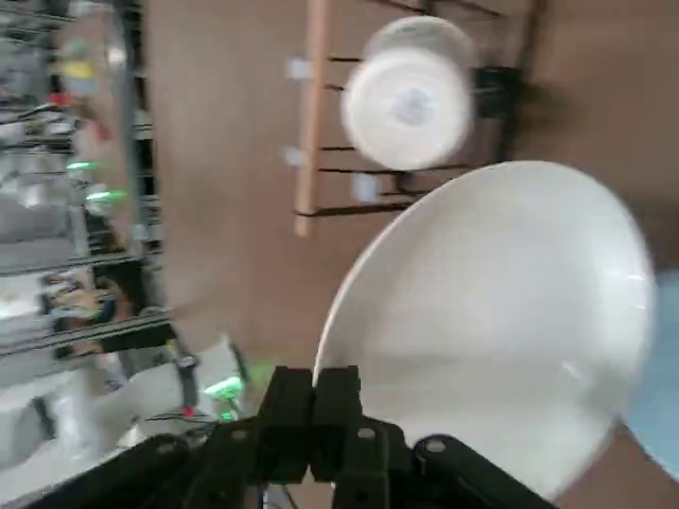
Query: I'm wondering how far the surface at (116, 162) is from the broad white IKEA plate at (498, 319). Round it. Write numbers in words.
Result: Two hundred thirty-three centimetres
Query: If I drew a straight line from the surface at (620, 69) to the surface at (168, 240), how long would it be? Round it. Write numbers in words.
Result: One hundred forty-three centimetres
Query: whats closer to the camera the broad white IKEA plate at (498, 319) or the surface at (168, 240)
Result: The broad white IKEA plate at (498, 319)
Query: From the surface at (30, 159), how far is the surface at (412, 320)? Round it. Write numbers in words.
Result: Three hundred forty-six centimetres
Query: Measure how far the surface at (79, 198) and the surface at (262, 69) are from each other. Round it. Write numbers in words.
Result: Two hundred thirty-eight centimetres
Query: Figure out whether the surface at (412, 320) or the surface at (262, 69) is nearer the camera.
Result: The surface at (412, 320)
